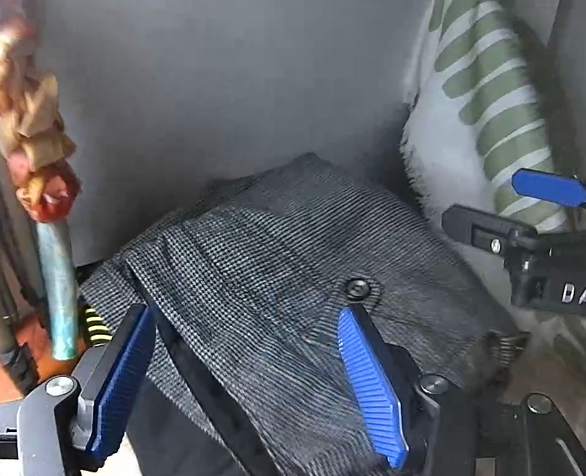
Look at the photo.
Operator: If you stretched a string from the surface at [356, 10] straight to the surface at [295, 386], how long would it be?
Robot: 32.6 centimetres
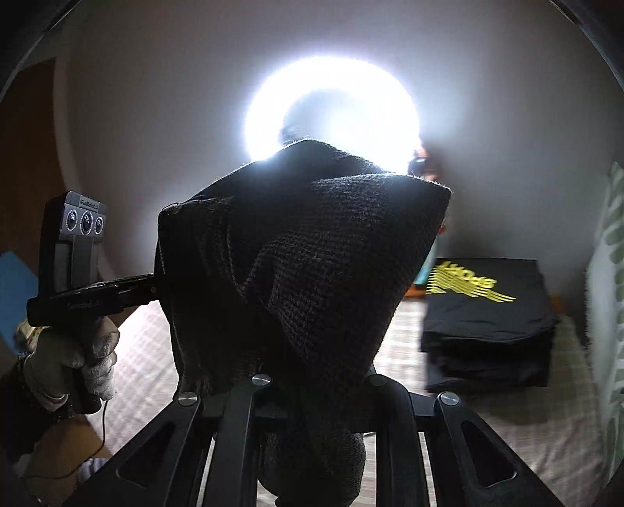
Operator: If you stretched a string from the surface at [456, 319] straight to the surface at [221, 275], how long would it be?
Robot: 30.6 centimetres
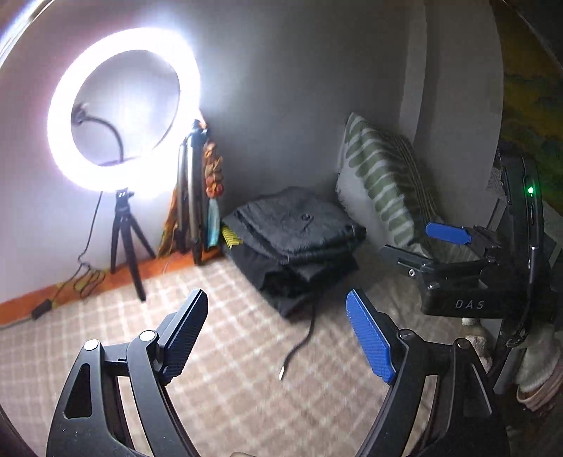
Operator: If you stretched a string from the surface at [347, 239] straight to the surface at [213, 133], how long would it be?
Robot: 32.3 centimetres
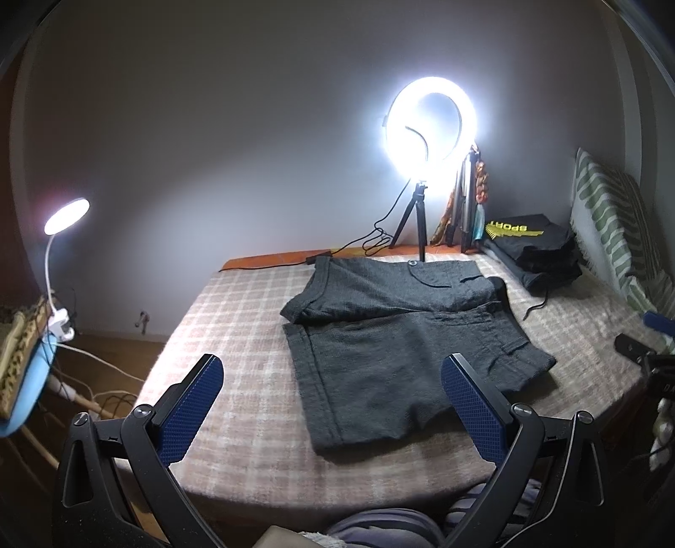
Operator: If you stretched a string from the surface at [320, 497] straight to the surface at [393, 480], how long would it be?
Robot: 7.3 centimetres
